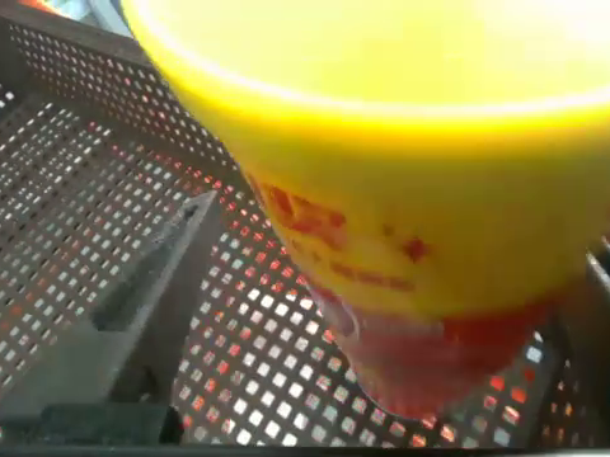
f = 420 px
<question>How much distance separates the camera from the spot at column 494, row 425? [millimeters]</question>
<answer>I'd say 206 millimeters.</answer>
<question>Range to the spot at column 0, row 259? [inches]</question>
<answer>Roughly 13.1 inches from the viewpoint.</answer>
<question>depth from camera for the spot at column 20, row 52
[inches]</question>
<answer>Close to 14.8 inches.</answer>
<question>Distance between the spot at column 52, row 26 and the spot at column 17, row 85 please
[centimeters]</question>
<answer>~11.0 centimeters</answer>
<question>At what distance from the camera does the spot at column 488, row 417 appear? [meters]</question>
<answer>0.208 meters, roughly.</answer>
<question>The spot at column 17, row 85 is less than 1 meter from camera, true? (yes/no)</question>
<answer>yes</answer>
